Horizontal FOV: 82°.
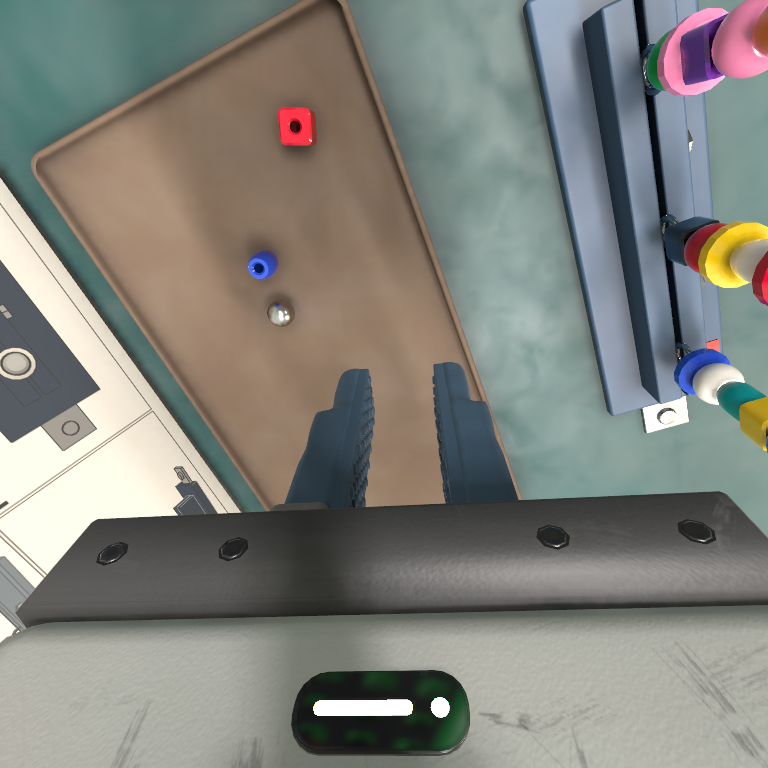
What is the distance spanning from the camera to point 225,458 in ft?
0.94

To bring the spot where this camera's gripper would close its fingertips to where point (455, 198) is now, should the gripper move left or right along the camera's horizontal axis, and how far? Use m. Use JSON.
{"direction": "right", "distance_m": 0.027}

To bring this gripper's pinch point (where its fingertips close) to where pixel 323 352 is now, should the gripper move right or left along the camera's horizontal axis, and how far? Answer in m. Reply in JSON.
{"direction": "left", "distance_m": 0.041}

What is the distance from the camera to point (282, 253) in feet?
0.72

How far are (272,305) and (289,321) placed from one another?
0.01 meters

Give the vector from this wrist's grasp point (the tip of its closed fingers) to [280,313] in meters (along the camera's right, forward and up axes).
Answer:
(-0.059, 0.059, 0.038)

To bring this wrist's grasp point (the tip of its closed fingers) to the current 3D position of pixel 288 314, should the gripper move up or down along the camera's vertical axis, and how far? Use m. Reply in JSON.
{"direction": "up", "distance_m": 0.037}

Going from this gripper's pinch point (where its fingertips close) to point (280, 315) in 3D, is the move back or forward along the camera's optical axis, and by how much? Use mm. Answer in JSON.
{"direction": "forward", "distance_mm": 59}

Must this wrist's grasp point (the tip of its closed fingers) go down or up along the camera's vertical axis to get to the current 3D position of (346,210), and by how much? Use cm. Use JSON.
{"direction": "up", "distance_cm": 8.5}

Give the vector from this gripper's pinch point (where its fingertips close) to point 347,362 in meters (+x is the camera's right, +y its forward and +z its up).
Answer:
(-0.027, 0.083, 0.014)

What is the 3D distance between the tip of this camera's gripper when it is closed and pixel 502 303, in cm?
9.8

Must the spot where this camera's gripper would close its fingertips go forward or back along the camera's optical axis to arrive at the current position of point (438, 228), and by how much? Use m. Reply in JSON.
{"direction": "forward", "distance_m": 0.052}

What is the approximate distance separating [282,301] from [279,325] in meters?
0.01

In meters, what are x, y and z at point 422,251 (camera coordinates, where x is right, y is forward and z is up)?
(0.019, 0.217, 0.065)

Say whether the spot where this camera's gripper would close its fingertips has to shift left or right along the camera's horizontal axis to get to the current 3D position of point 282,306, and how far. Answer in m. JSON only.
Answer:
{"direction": "left", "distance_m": 0.058}

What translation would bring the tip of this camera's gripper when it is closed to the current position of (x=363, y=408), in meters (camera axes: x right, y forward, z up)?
(-0.013, -0.026, -0.006)

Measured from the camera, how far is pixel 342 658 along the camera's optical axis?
0.175ft

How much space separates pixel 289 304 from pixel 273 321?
0.039 ft

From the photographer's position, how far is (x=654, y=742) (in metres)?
0.04

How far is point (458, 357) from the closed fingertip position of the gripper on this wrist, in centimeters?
8.7
